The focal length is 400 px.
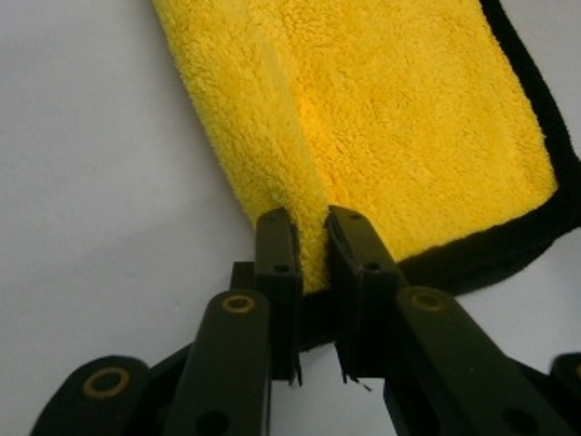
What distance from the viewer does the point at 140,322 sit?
0.105 m

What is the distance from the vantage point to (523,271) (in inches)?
6.43

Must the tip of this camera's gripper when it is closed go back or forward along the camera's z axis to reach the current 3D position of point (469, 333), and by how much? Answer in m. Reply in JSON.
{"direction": "back", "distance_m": 0.050}

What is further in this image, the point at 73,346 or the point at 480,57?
the point at 480,57

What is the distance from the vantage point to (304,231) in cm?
9.7

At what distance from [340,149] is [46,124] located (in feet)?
0.291

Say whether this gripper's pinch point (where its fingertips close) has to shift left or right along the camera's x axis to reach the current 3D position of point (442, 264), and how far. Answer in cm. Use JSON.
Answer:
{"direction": "right", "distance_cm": 4.4}

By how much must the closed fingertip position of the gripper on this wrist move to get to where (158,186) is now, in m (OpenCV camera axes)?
(-0.043, -0.017, 0.005)

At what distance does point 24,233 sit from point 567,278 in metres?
0.201

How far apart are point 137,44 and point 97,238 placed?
2.75 inches

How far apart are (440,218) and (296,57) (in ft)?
0.230

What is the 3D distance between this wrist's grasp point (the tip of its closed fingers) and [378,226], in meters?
0.024

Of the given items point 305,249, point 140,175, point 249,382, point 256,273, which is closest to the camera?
point 249,382

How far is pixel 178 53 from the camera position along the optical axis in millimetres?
107

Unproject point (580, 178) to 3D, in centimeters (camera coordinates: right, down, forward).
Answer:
(11.6, -1.6, 16.5)

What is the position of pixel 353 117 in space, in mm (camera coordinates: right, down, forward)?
(20, -33, 131)

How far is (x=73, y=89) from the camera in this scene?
119 mm

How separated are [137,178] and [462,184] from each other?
4.27 inches

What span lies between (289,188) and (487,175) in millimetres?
88

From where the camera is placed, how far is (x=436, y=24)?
0.171m

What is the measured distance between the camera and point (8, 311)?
0.094 m

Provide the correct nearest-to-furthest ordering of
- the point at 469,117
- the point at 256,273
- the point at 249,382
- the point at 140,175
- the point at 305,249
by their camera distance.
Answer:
the point at 249,382, the point at 256,273, the point at 305,249, the point at 140,175, the point at 469,117

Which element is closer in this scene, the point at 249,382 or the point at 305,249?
the point at 249,382

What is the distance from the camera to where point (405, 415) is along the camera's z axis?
6.7 cm

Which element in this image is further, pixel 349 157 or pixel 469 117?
pixel 469 117

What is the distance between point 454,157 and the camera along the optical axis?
14.5cm

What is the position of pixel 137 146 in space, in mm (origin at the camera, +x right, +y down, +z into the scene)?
(-48, -22, 120)
